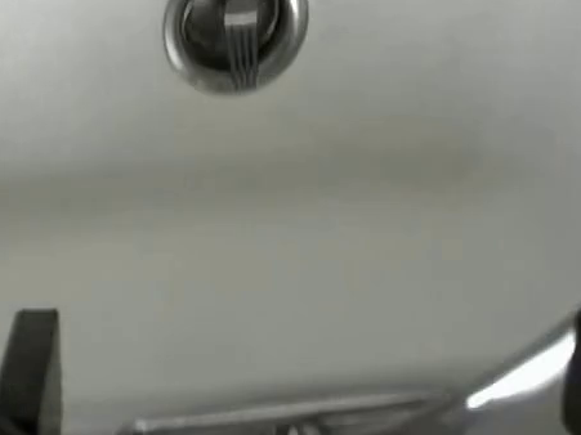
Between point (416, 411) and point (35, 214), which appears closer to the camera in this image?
point (416, 411)

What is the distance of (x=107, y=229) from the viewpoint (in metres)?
0.742

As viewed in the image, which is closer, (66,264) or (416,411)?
(416,411)

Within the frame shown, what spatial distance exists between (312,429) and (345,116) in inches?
10.60

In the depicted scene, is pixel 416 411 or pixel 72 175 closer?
pixel 416 411

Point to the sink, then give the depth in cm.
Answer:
(83, 281), 70.9 cm

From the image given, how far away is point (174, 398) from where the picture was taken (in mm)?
627

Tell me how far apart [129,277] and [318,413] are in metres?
0.181

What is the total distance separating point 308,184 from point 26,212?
0.775 ft

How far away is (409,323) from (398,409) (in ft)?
0.269

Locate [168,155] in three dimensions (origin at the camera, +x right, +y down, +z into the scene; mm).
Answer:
(-99, -50, 754)

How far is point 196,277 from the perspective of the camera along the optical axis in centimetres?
73.7

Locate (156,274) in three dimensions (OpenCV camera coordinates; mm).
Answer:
(-105, 45, 730)

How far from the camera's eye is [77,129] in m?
0.716

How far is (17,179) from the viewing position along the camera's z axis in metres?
0.713

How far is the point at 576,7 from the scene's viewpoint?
0.778m

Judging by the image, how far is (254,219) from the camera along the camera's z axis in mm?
786

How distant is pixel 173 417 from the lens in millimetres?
624
